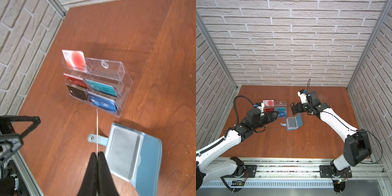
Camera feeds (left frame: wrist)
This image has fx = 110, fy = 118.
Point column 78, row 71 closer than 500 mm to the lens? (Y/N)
Y

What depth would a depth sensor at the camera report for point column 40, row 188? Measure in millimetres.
376 mm

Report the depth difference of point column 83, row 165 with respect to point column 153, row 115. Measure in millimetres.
56 mm

